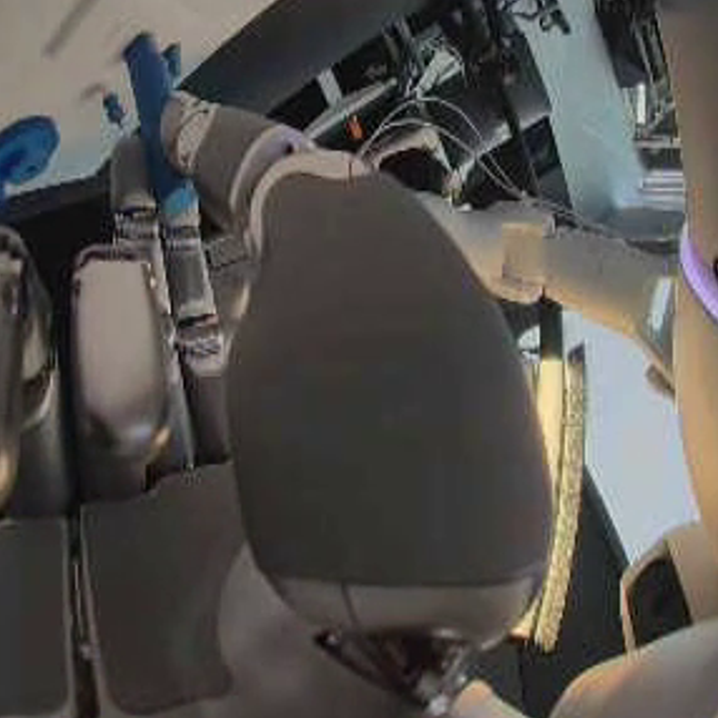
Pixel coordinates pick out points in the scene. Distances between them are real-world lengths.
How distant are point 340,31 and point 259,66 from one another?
145 mm

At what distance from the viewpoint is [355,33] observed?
441 millimetres

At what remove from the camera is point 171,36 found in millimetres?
161

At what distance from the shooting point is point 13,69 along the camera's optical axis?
0.08m

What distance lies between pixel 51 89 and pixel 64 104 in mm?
27

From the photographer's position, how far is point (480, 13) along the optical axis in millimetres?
459

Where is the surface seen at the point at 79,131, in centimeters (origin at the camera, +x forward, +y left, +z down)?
(18.4, 22.8, -14.7)

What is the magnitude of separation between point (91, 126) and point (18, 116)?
0.09m

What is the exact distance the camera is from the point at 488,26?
47.5cm

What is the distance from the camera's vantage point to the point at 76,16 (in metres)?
0.09

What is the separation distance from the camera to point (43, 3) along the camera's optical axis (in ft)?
0.22

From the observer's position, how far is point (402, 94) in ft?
3.98

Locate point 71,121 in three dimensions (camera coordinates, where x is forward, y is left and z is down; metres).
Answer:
(0.163, 0.214, -0.141)

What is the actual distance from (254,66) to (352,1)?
0.14 metres
